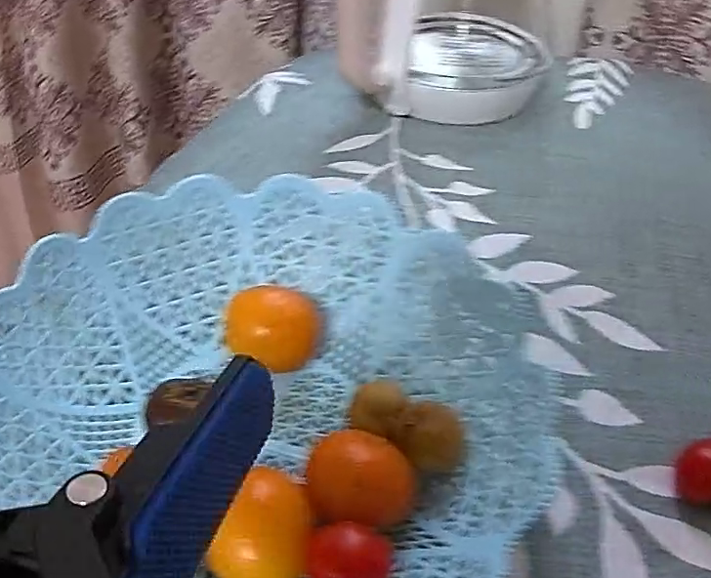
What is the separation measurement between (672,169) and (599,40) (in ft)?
0.733

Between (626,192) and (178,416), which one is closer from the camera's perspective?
(178,416)

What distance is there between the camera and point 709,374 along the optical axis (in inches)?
9.92

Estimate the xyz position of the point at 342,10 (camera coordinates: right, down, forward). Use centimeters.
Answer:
(-1.5, -18.0, 36.6)

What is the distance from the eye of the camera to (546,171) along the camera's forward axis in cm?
38.1

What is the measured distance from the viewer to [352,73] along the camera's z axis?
40.0cm

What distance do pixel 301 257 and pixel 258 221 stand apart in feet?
0.086

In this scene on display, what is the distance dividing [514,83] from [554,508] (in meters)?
0.328

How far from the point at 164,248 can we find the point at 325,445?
4.82 inches

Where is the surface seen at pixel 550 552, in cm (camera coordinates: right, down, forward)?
(6.5, 10.0, 19.9)

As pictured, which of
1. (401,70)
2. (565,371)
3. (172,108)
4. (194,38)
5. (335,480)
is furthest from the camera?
(172,108)

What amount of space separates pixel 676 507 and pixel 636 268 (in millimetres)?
147

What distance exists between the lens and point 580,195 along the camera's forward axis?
0.360 meters

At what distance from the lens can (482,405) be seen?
0.737 ft

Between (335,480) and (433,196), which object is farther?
(433,196)

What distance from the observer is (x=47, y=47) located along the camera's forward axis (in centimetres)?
67.1

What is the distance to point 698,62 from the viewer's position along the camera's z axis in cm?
53.6

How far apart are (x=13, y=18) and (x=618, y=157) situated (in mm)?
900

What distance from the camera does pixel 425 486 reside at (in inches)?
8.47

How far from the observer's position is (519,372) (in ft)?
0.709

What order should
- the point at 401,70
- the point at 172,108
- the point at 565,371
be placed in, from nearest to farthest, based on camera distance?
the point at 565,371 → the point at 401,70 → the point at 172,108

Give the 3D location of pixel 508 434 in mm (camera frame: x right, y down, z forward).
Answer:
(52, 53, 205)

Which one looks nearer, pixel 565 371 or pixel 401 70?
pixel 565 371
